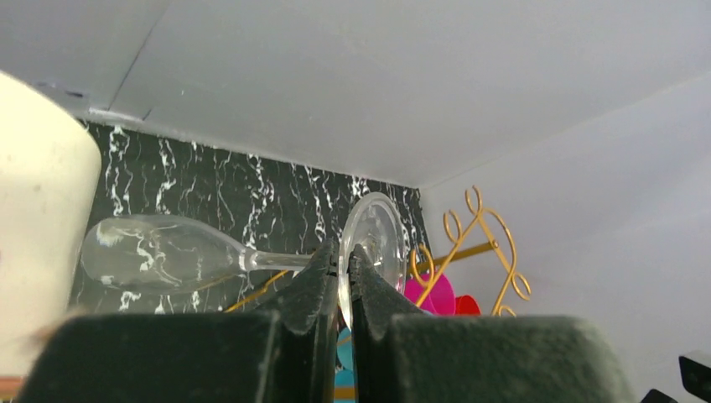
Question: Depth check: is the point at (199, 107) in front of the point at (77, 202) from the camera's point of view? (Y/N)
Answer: N.

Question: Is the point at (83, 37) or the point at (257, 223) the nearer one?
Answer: The point at (83, 37).

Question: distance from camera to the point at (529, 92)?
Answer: 64 centimeters.

